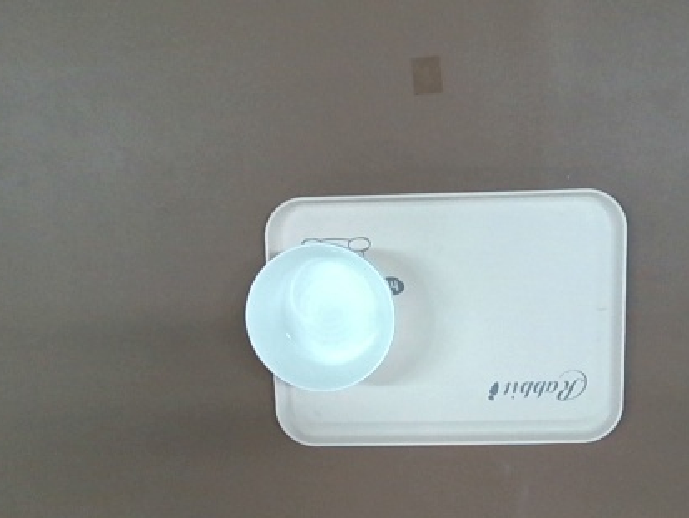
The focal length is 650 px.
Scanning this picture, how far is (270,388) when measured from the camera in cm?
58.0

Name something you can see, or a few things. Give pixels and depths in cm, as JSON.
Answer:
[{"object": "cream tray", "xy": [536, 308], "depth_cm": 54.1}, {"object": "white bowl", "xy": [322, 318], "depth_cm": 55.3}]

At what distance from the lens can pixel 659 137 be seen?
51.9 centimetres

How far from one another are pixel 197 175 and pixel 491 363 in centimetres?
30.2

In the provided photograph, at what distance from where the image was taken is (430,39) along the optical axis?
0.54 metres

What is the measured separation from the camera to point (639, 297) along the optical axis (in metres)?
0.53

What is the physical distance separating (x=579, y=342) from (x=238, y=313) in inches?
11.79

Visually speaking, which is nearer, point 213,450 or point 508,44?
point 508,44

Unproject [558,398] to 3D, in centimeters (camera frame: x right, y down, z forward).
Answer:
(18.7, 12.2, 54.2)

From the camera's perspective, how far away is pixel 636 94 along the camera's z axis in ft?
1.70

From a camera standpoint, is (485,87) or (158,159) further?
(158,159)

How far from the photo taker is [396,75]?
54.6 centimetres

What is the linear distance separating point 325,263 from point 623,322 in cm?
25.9

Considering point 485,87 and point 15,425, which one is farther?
point 15,425

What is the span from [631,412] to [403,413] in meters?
0.20

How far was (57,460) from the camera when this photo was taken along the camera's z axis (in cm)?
61.4

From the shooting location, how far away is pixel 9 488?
2.042 ft

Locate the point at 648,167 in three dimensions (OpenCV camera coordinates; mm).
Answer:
(253, -77, 522)
